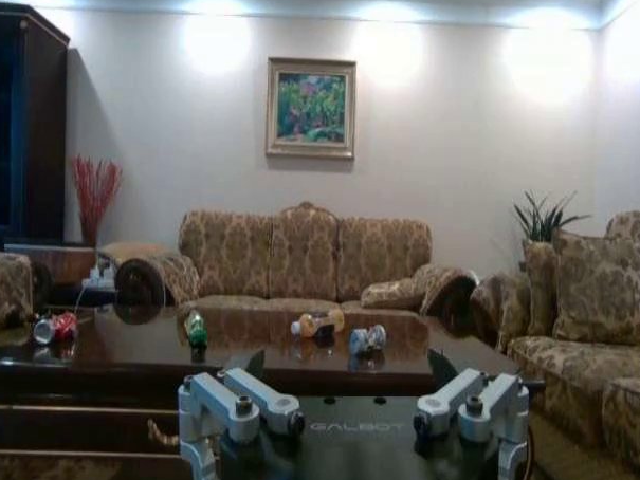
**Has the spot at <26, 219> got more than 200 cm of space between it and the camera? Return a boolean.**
true

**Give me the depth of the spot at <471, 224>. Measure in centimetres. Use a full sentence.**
The camera is separated from the spot at <471, 224> by 308.0 cm.

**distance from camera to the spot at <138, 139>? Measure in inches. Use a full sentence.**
Relative to the camera, the spot at <138, 139> sits at a depth of 123.9 in.

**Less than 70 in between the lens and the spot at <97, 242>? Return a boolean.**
false

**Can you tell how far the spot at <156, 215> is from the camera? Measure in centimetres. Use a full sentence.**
The z-distance from the camera to the spot at <156, 215> is 313.4 cm.

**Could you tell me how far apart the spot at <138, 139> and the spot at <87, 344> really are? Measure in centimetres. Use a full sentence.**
The vector from the spot at <138, 139> to the spot at <87, 344> has a length of 242.6 cm.

